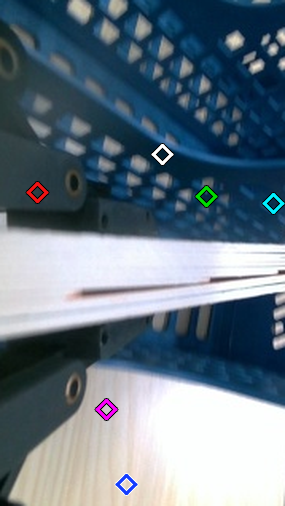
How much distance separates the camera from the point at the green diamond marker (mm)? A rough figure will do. ~178 millimeters
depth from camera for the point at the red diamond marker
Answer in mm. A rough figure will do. ~61 millimeters
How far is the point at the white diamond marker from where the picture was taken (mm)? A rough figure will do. ~145 millimeters
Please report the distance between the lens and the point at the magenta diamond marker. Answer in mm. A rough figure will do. ~224 millimeters
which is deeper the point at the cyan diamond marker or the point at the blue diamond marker the point at the blue diamond marker
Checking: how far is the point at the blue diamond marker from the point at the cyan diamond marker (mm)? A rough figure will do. ~203 millimeters
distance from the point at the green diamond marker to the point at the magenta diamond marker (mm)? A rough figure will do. ~146 millimeters
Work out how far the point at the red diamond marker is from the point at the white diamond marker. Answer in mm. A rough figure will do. ~94 millimeters
